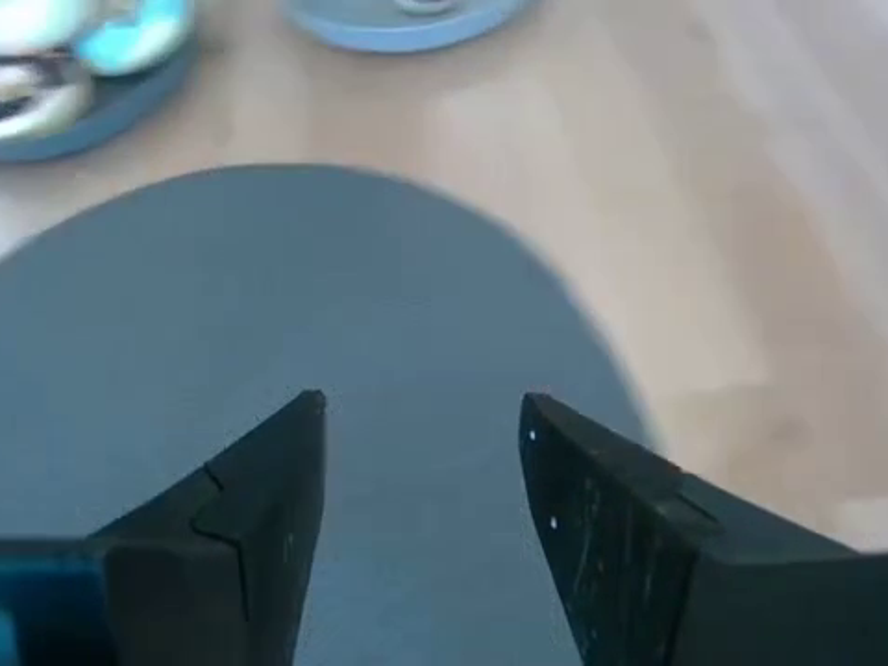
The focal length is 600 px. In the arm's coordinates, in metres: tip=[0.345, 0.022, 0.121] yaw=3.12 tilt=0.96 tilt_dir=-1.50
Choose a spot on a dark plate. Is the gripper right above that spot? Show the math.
Dark plate: pixel (110, 117)
Going straight down, the gripper lands at: (449, 582)
Error right in the image ≈ -0.183 m
Error up in the image ≈ 0.259 m
Image right, in the arm's axes = (cos(yaw), sin(yaw)) = (cos(3.12), sin(3.12)) = (-1.000, 0.022)
Image up, in the arm's axes = (-sin(yaw), cos(yaw)) = (-0.022, -1.000)
Move = error right × image right + error up × image up = -0.183 × (-1.000, 0.022) + 0.259 × (-0.022, -1.000) = (0.177, -0.263) m
Target = tip + move = (0.345, 0.022) + (0.177, -0.263) = (0.522, -0.241) m
Length of the move = √(0.177² + (-0.263)²) = 0.317 m
Lined up (within 0.02 m)? 0.317 ≥ 0.02, so no
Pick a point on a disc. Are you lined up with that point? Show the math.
Disc: pixel (243, 278)
Going straight down, the gripper lands at: (449, 582)
Error right in the image ≈ -0.091 m
Error up in the image ≈ 0.140 m
Image right, in the arm's axes = (cos(yaw), sin(yaw)) = (cos(3.12), sin(3.12)) = (-1.000, 0.022)
Image up, in the arm's axes = (-sin(yaw), cos(yaw)) = (-0.022, -1.000)
Move = error right × image right + error up × image up = -0.091 × (-1.000, 0.022) + 0.140 × (-0.022, -1.000) = (0.088, -0.142) m
Target = tip + move = (0.345, 0.022) + (0.088, -0.142) = (0.433, -0.120) m
Length of the move = √(0.088² + (-0.142)²) = 0.167 m
Lined up (within 0.02 m)? 0.167 ≥ 0.02, so no
